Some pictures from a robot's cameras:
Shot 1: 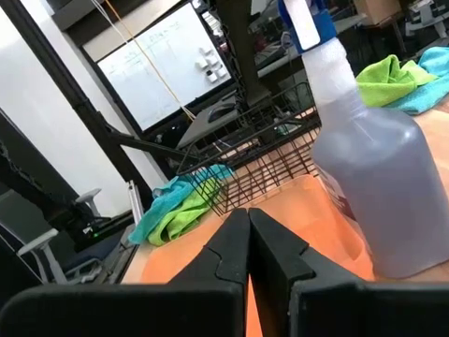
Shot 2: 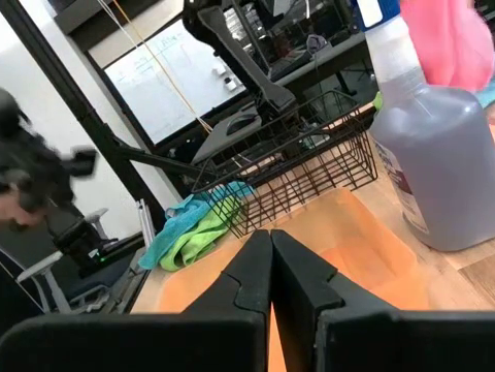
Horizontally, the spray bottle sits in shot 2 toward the right.
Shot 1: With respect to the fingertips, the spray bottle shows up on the right side of the frame.
